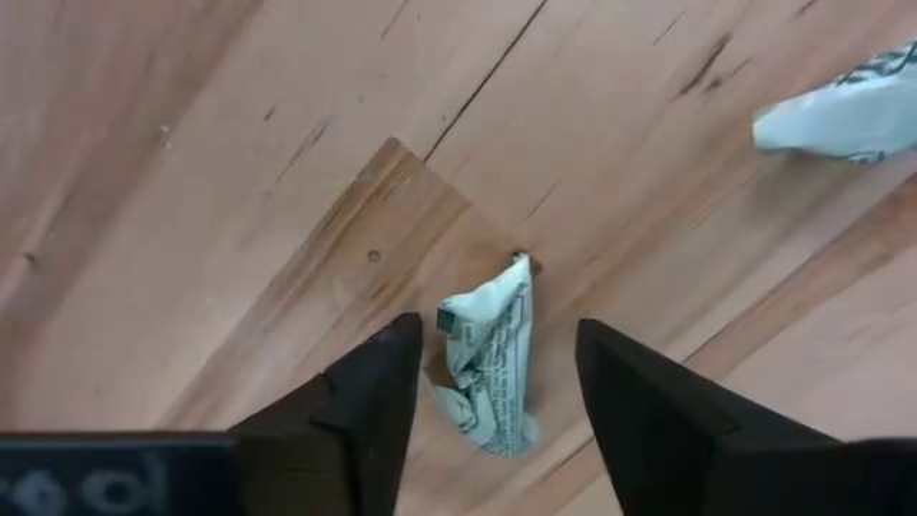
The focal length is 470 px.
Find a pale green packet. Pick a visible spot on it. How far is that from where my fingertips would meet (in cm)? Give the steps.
Where the fingertips would meet: pixel (504, 342), depth ≈ 11.0 cm
Pale green packet: pixel (485, 316), depth ≈ 9.0 cm
Ahead = object depth − fingertip depth = 9.0 − 11.0 = -2.0 cm
Right of the fingertips ≈ -0.6 cm
Down from the fingertips ≈ -0.9 cm
Straight-line distance = √(ahead² + right² + down²) = √((-2.0)² + (-0.6)² + (-0.9)²) = 2.3 cm
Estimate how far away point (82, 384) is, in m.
0.10
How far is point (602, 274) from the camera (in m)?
0.09
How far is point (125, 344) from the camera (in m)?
0.10
